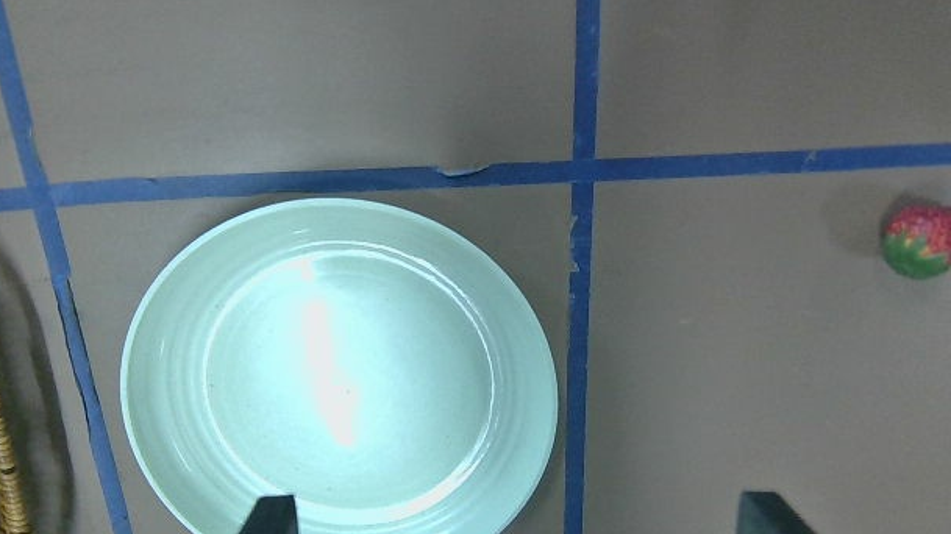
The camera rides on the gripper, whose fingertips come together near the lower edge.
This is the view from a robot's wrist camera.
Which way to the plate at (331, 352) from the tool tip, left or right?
That's left.
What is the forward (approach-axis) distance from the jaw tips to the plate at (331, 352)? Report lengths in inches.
7.2 in or so.
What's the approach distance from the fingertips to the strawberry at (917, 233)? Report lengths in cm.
Close to 16.7 cm.
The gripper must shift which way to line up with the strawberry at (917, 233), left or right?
The strawberry at (917, 233)? right.
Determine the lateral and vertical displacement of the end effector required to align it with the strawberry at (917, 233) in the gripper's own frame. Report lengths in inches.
Go 7.0 in right and 1.9 in up.
